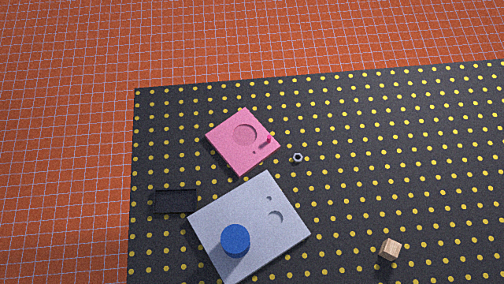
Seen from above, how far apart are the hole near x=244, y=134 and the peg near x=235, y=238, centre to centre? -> about 0.238 meters
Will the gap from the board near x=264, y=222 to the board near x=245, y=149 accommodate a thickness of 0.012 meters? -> yes
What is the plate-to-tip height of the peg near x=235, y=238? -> about 0.052 meters
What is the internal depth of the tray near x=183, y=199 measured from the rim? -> about 0.009 meters
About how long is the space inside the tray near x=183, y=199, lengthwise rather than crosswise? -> about 0.085 meters
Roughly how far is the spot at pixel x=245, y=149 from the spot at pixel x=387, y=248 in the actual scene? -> about 0.346 meters
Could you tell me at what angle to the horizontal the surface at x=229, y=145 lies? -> about 1°
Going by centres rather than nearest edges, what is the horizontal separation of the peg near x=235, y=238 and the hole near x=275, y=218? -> about 0.092 meters
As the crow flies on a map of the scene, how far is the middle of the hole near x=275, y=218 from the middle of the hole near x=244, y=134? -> about 0.197 meters
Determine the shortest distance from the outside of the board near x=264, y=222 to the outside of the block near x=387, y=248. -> about 0.135 meters
